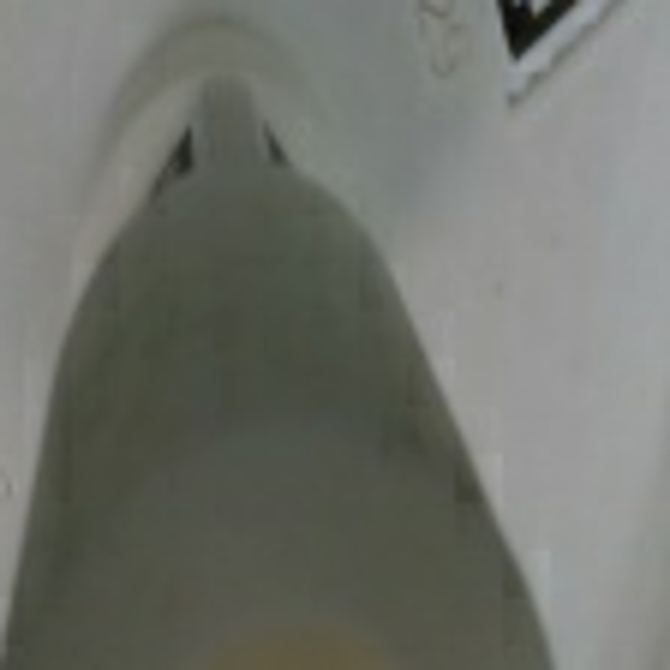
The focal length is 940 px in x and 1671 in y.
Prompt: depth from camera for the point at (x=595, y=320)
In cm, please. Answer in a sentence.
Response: From the viewpoint of this photo, the point at (x=595, y=320) is 17.0 centimetres away.

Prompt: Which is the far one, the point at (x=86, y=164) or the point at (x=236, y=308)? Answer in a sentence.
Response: Between the point at (x=86, y=164) and the point at (x=236, y=308), the more distant from the lens is the point at (x=86, y=164).

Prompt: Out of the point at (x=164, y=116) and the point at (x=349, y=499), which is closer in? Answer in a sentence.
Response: Of the point at (x=164, y=116) and the point at (x=349, y=499), nearest the camera position is the point at (x=349, y=499).

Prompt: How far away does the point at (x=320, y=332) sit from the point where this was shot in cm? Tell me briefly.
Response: The point at (x=320, y=332) sits 7.0 centimetres from the camera.

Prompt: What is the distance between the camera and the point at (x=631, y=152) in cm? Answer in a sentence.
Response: The point at (x=631, y=152) appears at a camera distance of 16.5 centimetres.

